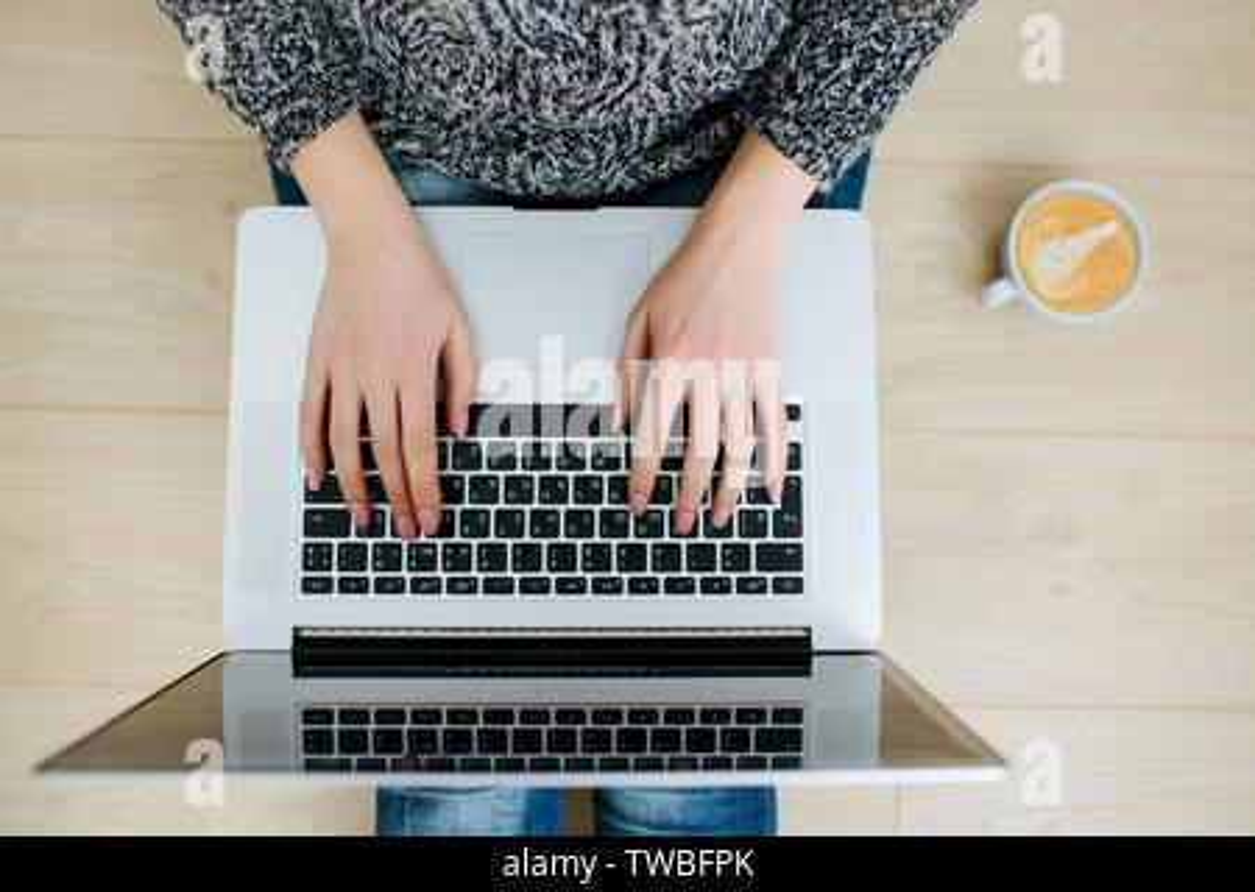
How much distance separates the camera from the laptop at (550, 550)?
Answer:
21.6 inches.
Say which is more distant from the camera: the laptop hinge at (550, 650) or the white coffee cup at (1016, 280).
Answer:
The white coffee cup.
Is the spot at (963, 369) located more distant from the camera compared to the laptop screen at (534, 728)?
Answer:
Yes.
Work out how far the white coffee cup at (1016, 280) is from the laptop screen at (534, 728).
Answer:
16.6 inches.
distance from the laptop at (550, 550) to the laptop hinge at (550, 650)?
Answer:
1.8 inches.
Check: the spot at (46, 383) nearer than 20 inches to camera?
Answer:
No.
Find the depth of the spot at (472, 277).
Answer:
22.3 inches.
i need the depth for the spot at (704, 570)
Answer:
21.6 inches.
